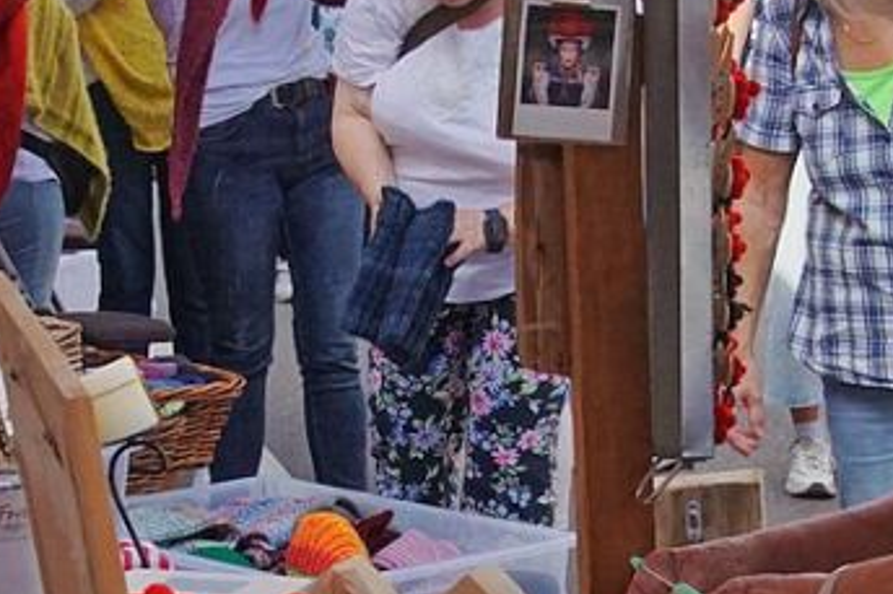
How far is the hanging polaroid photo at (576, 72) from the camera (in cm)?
245.7
